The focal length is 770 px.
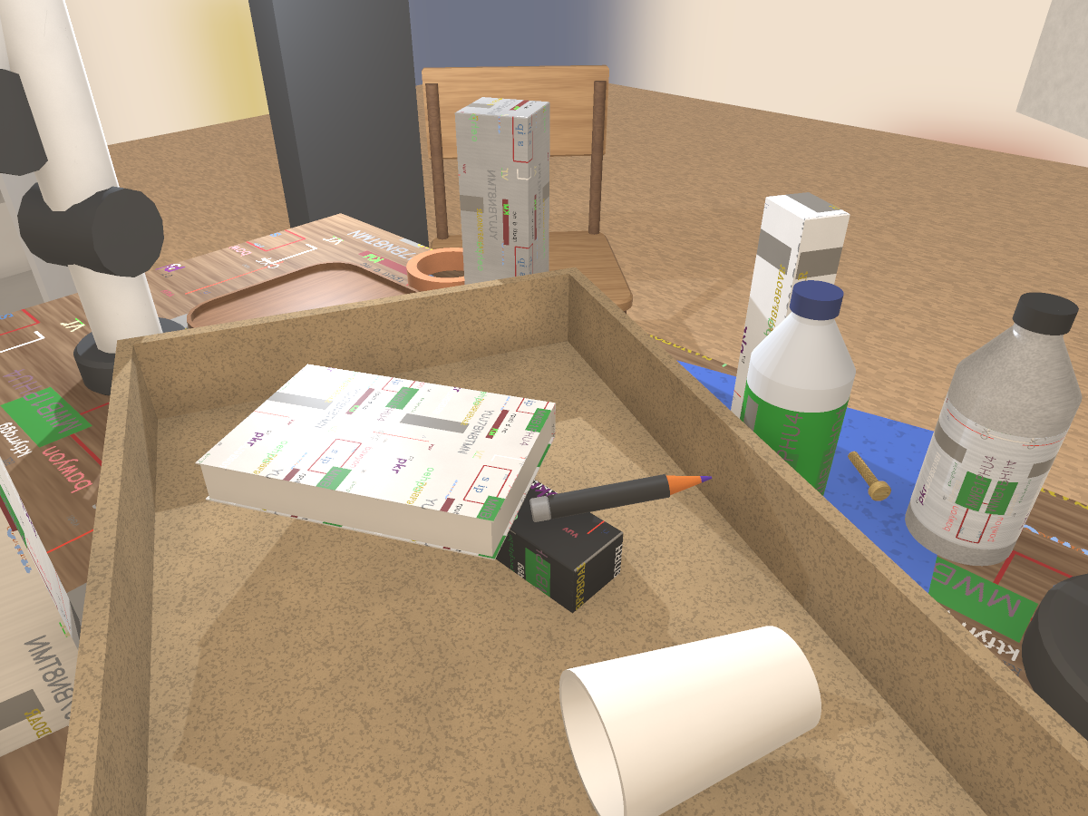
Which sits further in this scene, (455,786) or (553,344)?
(553,344)

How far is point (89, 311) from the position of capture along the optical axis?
66.1cm

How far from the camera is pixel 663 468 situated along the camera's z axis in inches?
23.52

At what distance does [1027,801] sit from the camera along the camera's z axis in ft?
1.140

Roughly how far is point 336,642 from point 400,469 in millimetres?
109

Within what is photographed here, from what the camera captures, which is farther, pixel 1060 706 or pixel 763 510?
pixel 763 510

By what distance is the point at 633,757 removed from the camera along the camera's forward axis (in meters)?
0.328

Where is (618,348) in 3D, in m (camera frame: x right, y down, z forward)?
(0.064, -0.051, 0.658)

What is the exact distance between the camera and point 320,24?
1470 millimetres

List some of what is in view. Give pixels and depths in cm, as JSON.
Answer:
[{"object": "book", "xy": [386, 458], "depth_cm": 49.3}, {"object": "bottle", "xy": [801, 383], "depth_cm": 47.7}]

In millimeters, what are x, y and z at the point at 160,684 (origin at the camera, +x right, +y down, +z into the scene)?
(-215, 155, 433)

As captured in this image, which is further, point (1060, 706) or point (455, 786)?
point (1060, 706)

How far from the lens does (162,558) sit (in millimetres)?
514

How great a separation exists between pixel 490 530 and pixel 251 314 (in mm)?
491

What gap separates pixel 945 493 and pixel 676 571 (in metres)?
0.182

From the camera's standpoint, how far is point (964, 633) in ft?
1.226

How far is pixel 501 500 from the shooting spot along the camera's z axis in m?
0.458

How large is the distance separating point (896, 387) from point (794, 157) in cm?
236.3
